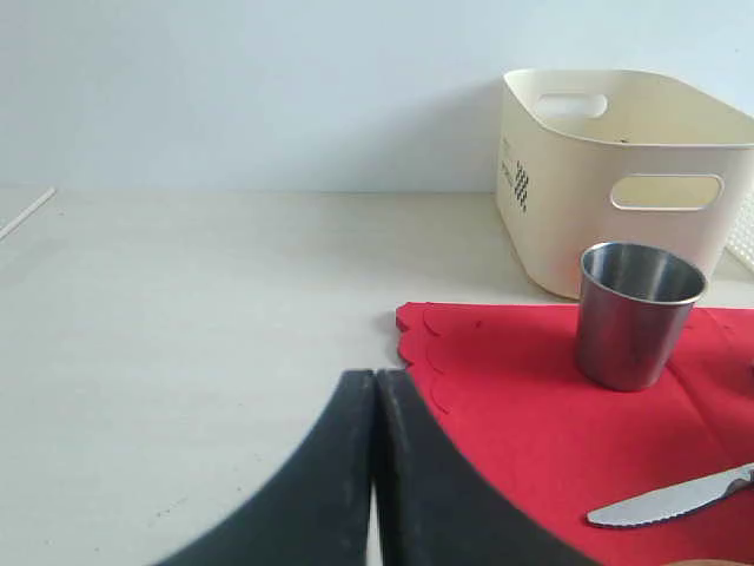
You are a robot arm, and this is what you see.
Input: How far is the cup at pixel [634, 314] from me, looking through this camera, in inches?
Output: 14 in.
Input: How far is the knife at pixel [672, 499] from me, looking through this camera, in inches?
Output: 12 in.
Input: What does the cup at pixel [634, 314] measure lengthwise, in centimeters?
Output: 10 cm.
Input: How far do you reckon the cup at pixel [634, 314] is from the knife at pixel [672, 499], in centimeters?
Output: 10 cm.
